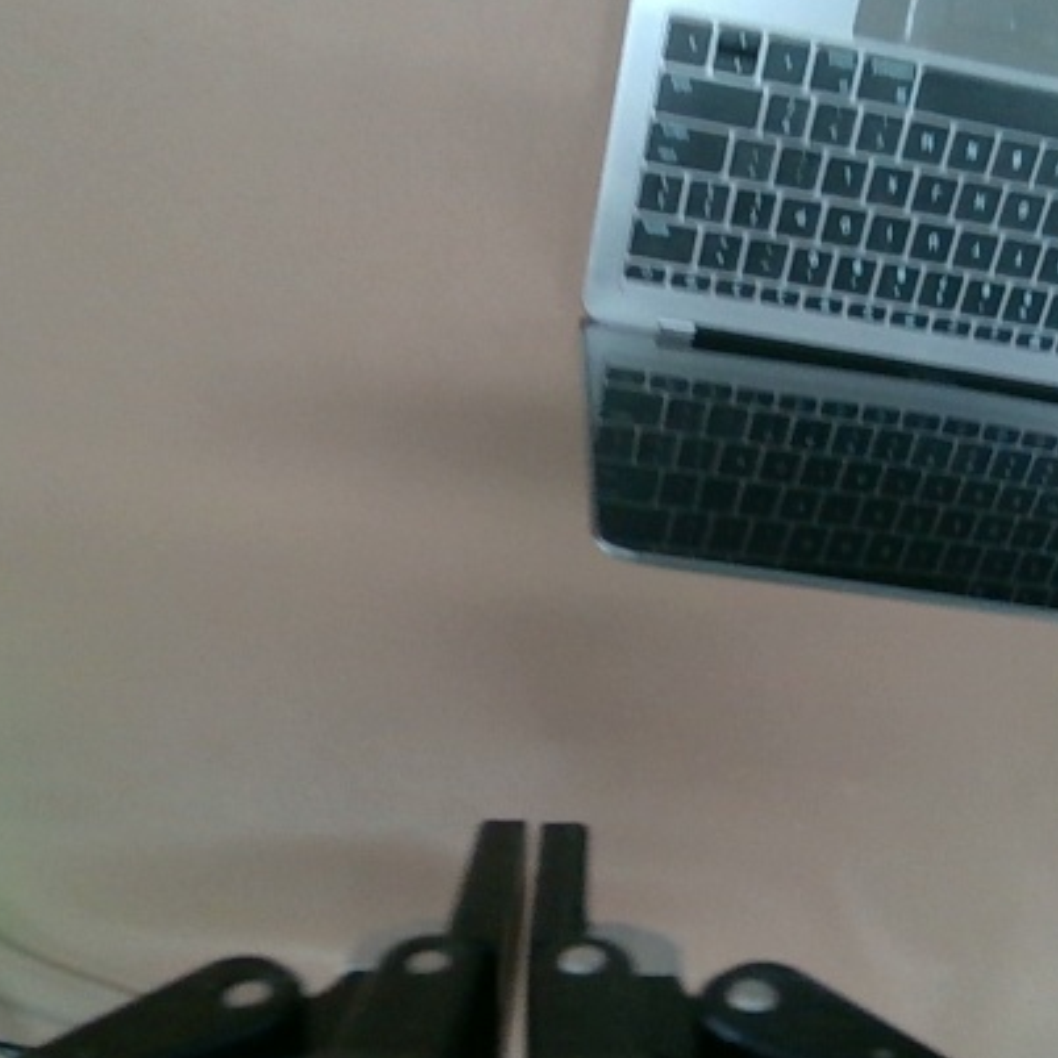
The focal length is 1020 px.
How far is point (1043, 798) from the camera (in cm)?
52.8
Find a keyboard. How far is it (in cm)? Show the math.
Pixel: (819, 177)
Edges: (949, 336), (997, 83)
Span in pixels = √((997 - 949)² + (336 - 83)²) = 258 px
Physical span ≈ 9.9 cm
Distance from the camera = focal length × physical span / span in pixels = 1020 × 9.9 / 258 = 39.1 cm
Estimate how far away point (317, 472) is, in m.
0.443
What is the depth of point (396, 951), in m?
0.120
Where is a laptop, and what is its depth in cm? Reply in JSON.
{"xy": [1006, 119], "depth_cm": 39.6}
